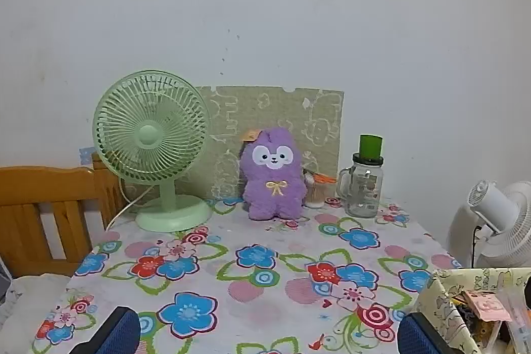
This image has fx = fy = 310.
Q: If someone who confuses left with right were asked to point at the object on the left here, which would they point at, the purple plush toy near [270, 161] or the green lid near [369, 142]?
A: the green lid
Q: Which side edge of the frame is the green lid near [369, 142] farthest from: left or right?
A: left
